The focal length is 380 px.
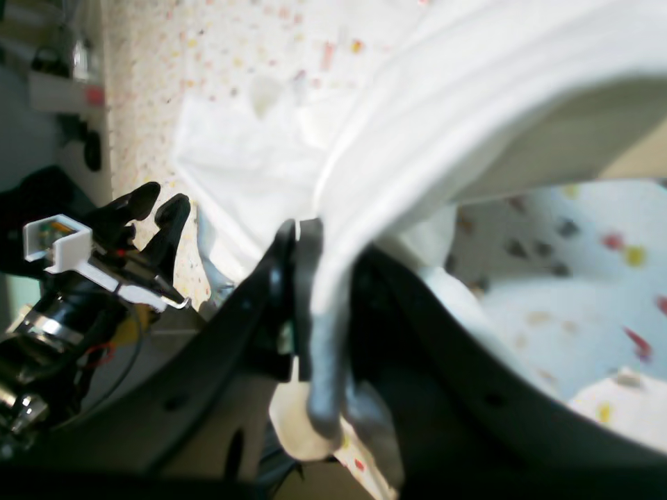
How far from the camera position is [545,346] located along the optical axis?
0.167 meters

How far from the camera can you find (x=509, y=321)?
0.178 m

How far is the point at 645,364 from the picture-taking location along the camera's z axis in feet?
0.466

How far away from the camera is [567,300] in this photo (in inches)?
6.31

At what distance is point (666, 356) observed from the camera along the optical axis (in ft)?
0.452

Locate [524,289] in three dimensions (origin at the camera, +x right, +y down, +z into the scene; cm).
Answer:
(8.6, 1.8, 17.3)

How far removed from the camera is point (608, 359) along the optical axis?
0.151 metres

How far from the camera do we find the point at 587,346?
0.156m

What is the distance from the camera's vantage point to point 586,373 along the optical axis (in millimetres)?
156

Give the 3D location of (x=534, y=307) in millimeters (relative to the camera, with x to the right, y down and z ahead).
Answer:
(89, 25, 170)

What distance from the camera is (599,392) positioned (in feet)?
0.502

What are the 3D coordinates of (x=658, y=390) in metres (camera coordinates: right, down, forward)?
(0.119, 0.052, 0.139)
